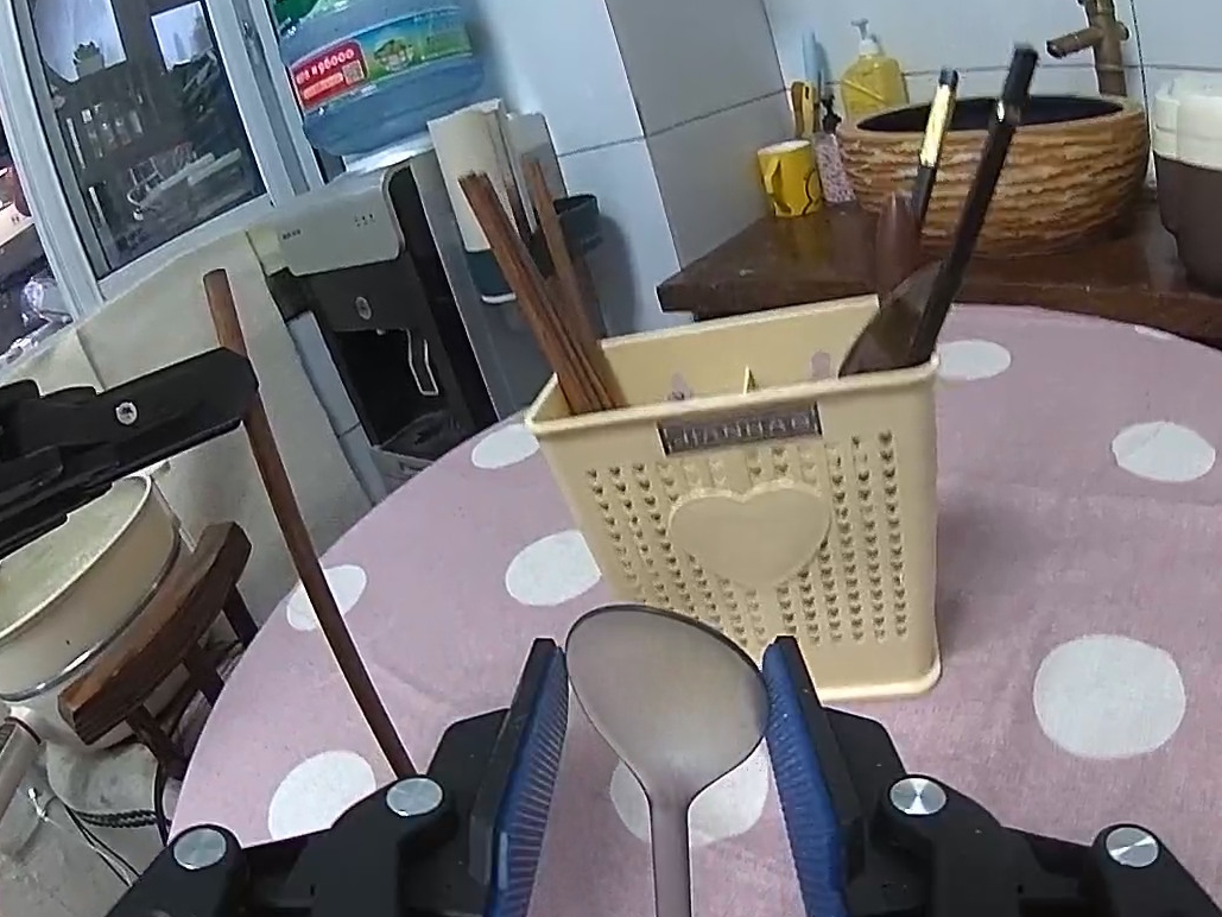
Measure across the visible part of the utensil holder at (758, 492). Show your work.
True size ≈ 13.2 cm
Edge pixels: (566, 500), (935, 497)
Apparent size = √((935 - 566)² + (500 - 497)²) = 369 px
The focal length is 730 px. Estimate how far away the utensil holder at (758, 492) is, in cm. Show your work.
Distance from the camera = focal length · true size / apparent size = 730 · 13.2 / 369 = 26.1 cm
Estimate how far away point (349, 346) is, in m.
1.00
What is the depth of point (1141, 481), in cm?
35.9
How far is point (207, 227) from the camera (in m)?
0.89
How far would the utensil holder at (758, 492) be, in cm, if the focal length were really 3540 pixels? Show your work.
Distance from the camera = focal length · true size / apparent size = 3540 · 13.2 / 369 = 126.6 cm
